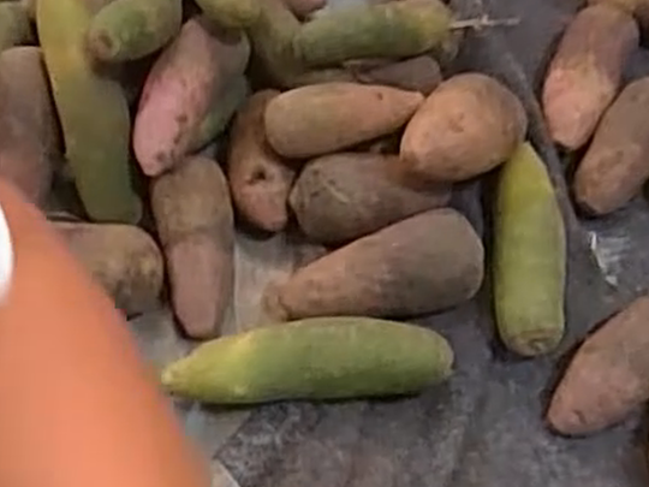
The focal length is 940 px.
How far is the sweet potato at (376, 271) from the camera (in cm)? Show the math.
Opposite edges: (274, 315), (480, 239)
Real span ≈ 17.5 cm
Apparent span = sqrt((480 - 274)^2 + (315 - 239)^2) = 220 px
Depth = focal length * real span / apparent span = 940 * 17.5 / 220 = 74.8 cm
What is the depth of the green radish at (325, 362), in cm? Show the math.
Opposite edges: (162, 372), (454, 353)
Real span ≈ 22.0 cm
Apparent span = sqrt((454 - 162)^2 + (372 - 353)^2) = 293 px
Depth = focal length * real span / apparent span = 940 * 22.0 / 293 = 70.6 cm
